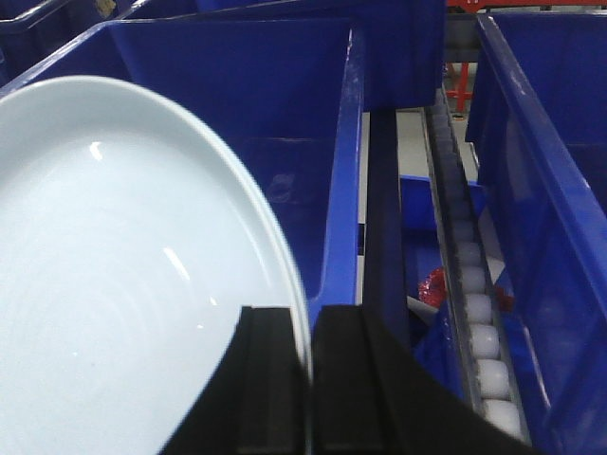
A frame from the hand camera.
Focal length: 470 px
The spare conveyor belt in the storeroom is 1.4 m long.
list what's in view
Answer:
A white plate, blue bins, a strip of pale rollers, something red behind it, and dark gripper parts at the bottom.
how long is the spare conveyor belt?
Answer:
1.4 m
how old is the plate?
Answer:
can't tell from a photo
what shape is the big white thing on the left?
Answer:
round, with a curved edge
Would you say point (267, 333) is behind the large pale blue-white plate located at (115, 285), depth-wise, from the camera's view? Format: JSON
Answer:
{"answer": false}
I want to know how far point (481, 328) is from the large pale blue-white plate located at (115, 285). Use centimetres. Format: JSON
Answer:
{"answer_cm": 34.6}
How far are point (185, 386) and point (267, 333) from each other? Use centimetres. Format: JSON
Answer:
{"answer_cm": 6.1}
